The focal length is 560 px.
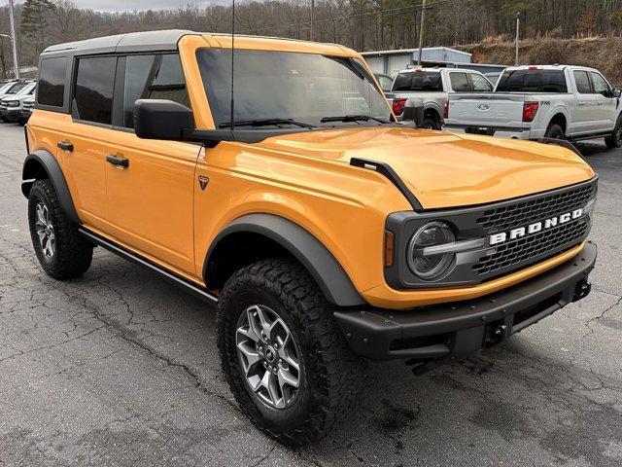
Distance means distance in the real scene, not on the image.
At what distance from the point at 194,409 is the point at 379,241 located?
4.93 ft

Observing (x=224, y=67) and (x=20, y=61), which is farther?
(x=20, y=61)

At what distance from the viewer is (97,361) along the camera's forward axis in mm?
3488

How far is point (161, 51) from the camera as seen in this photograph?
11.3ft

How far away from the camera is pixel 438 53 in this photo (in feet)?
137

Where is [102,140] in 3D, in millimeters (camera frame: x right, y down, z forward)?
(-1457, -649, 3916)

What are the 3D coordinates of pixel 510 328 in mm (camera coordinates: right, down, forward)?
(867, 411, 2432)

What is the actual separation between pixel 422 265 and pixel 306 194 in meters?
0.58

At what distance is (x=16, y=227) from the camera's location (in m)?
6.89

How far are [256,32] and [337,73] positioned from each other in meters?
0.62

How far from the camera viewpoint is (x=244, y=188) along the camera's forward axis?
274 cm

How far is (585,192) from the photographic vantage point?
2982mm

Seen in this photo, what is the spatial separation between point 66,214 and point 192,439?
250 cm

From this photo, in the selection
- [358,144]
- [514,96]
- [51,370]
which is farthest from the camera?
[514,96]

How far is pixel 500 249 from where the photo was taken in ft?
7.85

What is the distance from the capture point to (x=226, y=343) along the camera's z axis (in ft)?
9.49

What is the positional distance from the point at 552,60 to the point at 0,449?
58.6 m

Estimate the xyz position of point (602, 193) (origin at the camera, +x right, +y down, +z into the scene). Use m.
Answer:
(4.69, -0.65, 9.02)

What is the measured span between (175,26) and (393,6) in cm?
8146

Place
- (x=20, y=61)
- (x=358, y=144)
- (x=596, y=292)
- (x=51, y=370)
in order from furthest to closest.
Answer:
(x=20, y=61)
(x=596, y=292)
(x=51, y=370)
(x=358, y=144)

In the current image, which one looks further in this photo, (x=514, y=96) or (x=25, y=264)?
(x=514, y=96)

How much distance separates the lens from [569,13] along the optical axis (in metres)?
69.4
